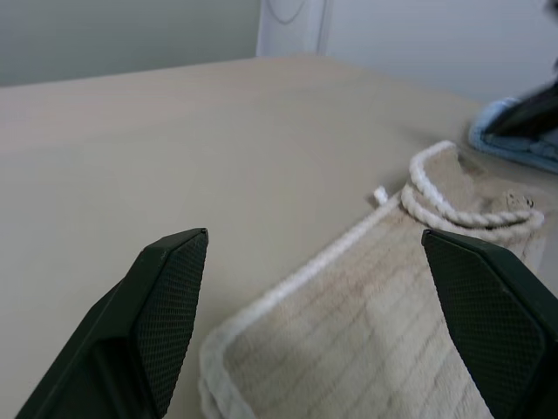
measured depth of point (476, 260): 8 cm.
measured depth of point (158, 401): 7 cm.
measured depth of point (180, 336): 8 cm.
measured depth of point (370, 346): 16 cm.
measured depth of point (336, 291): 19 cm.
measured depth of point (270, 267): 20 cm.
